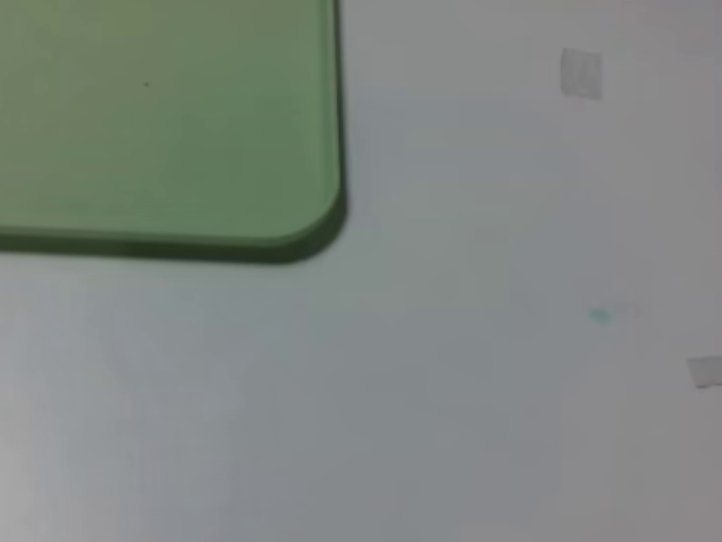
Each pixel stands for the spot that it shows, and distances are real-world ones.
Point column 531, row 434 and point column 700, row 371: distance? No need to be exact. 78 millimeters
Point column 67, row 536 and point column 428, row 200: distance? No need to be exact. 202 millimeters
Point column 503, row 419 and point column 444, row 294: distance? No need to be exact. 58 millimeters
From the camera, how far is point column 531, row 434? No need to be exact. 375 millimeters
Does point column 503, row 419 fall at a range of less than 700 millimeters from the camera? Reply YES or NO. YES
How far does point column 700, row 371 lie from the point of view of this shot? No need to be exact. 399 millimeters
